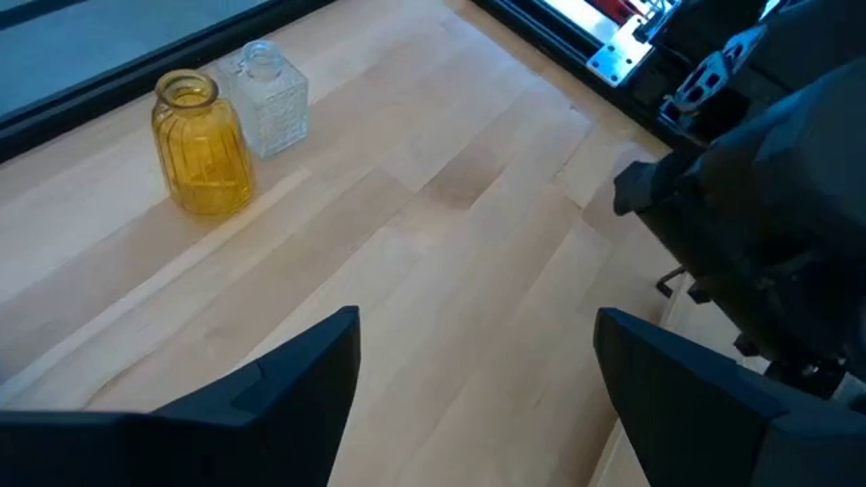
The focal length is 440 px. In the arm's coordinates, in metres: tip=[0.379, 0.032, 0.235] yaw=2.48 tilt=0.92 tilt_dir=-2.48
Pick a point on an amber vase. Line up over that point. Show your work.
Amber vase: pixel (196, 127)
Spot straight below the gripper: (350, 443)
Error right in the picture: about -0.132 m
Error up in the picture: about 0.179 m
Picture right, in the arm's axes = (cos(yaw), sin(yaw)) = (cos(2.48), sin(2.48)) = (-0.789, 0.614)
Picture up, in the arm's axes = (-sin(yaw), cos(yaw)) = (-0.614, -0.789)
Move = error right * picture right + error up * picture up = -0.132 * (-0.789, 0.614) + 0.179 * (-0.614, -0.789) = (-0.006, -0.222) m
Target = tip + move = (0.379, 0.032) + (-0.006, -0.222) = (0.373, -0.190) m
Length of the move = sqrt((-0.006)^2 + (-0.222)^2) = 0.222 m
Lined up before moving (within 0.02 m)? 0.222 >= 0.02, so no
